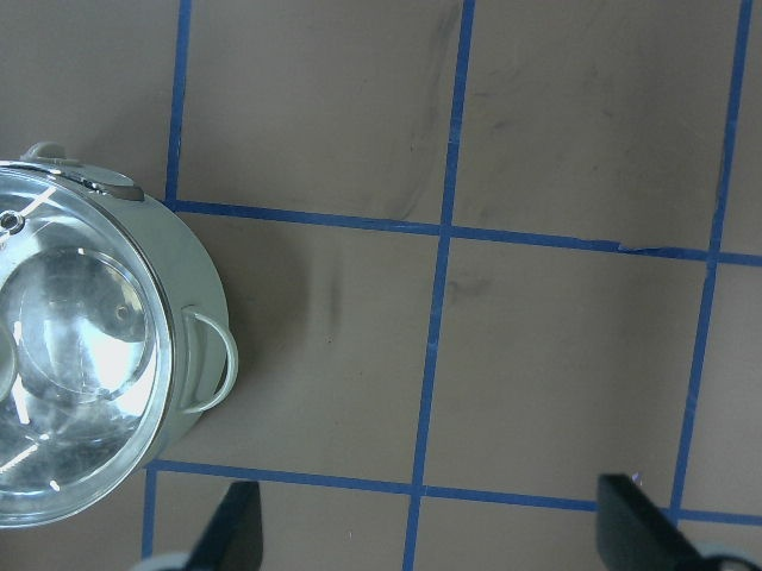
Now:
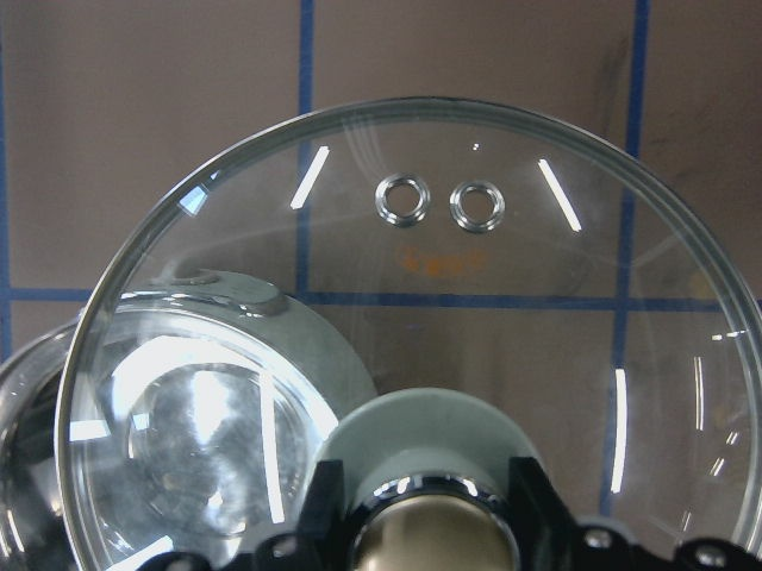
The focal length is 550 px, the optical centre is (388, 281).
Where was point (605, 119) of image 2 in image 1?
[437, 71]
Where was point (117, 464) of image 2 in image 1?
out of view
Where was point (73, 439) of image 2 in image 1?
out of view
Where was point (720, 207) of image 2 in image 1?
[529, 155]
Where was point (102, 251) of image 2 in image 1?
out of view
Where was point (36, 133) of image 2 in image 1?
out of view
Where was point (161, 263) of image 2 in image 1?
out of view
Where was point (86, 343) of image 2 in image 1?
out of view
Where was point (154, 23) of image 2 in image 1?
out of view
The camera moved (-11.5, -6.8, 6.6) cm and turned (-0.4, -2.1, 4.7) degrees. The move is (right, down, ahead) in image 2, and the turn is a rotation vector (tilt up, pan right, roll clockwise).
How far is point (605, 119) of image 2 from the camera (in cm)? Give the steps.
Same point in image 1: (437, 71)
Lens distortion: small
Corrected for the turn = (437, 71) rotated by (0.4, 2.1, -4.7) degrees = (440, 62)
Parallax in x = 440 - 605 = -165 px
Pixels from centre = 440 - 388 = 52 px
Depth = (focal length * move right - pixels from centre * move ahead) / parallax = (550 * (-11.5) - 52 * 6.6) / (-165) = (-6325 - 343.2) / (-165) = -6668.2 / (-165) = 40.4 cm
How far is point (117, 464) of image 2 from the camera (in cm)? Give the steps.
Same point in image 1: out of view, so can't triangulate
Depth by eye: about 19.4 cm
